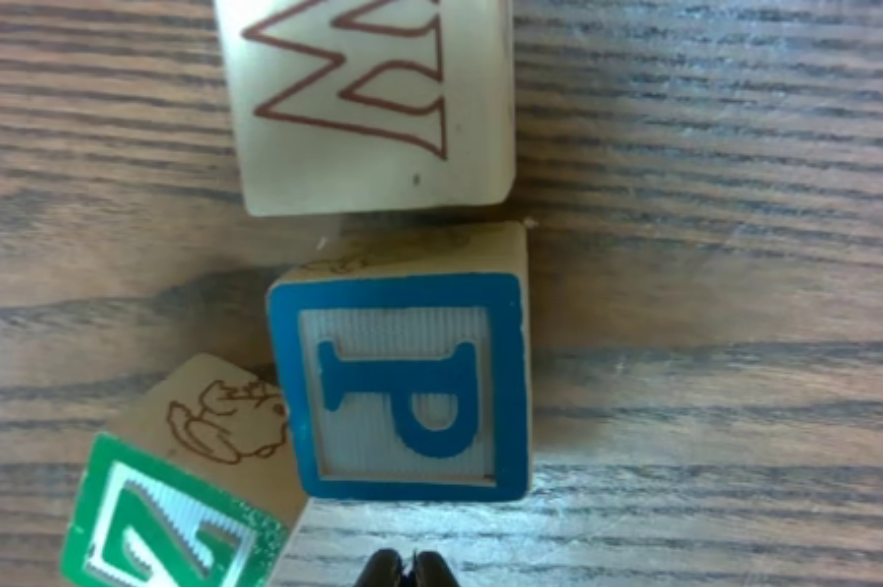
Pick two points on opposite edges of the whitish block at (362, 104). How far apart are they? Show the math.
Physical size ~ 2.9 cm
Edges: (234, 108), (512, 100)
Apparent size = sqrt((512 - 234)**2 + (108 - 100)**2) = 278 px
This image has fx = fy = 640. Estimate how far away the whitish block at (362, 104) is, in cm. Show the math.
Depth = focal length * physical size / apparent size = 640 * 2.9 / 278 = 6.7 cm
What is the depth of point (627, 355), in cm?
10.1
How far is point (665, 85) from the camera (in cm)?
8.7
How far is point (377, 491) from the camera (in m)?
0.084
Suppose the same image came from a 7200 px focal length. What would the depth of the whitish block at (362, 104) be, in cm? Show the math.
Depth = focal length * physical size / apparent size = 7200 * 2.9 / 278 = 75.1 cm
